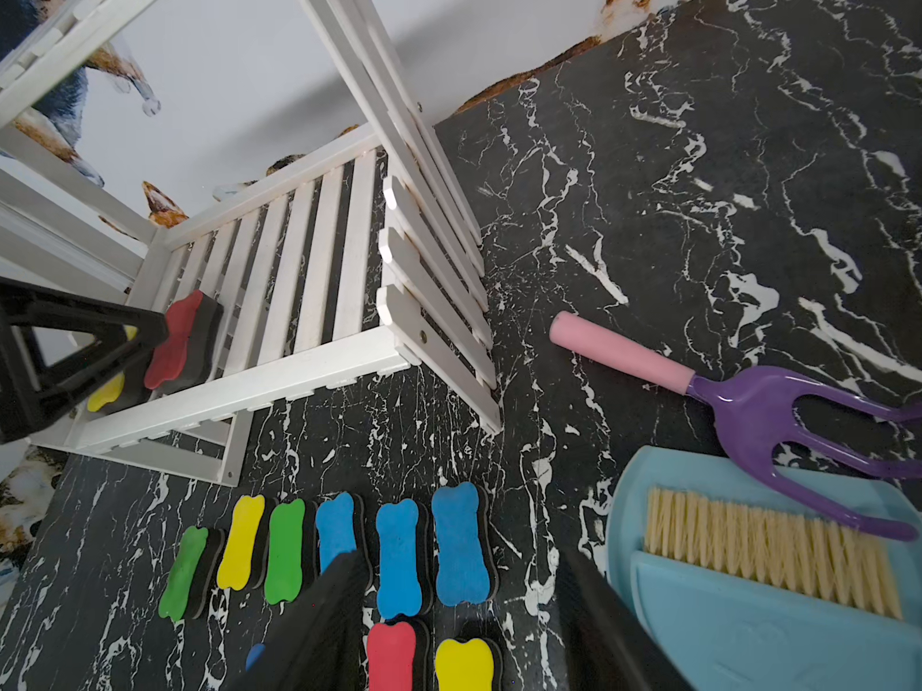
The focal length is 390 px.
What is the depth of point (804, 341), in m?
0.25
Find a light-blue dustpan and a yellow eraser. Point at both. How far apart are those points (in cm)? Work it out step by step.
Light-blue dustpan: pixel (744, 634), depth: about 19.9 cm
Yellow eraser: pixel (464, 660), depth: about 24.5 cm
Offset in the image plane: about 15.2 cm
Depth offset = 24.5 - 19.9 = 4.6 cm
Total distance = sqrt(offset in the image plane^2 + depth offset^2) = sqrt(15.2^2 + 4.6^2) = 15.9 cm
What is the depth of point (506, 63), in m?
0.50
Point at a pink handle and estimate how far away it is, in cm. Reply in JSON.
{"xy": [575, 334], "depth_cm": 29.3}
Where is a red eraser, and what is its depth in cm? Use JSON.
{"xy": [391, 644], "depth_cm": 26.1}
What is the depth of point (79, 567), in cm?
45.5
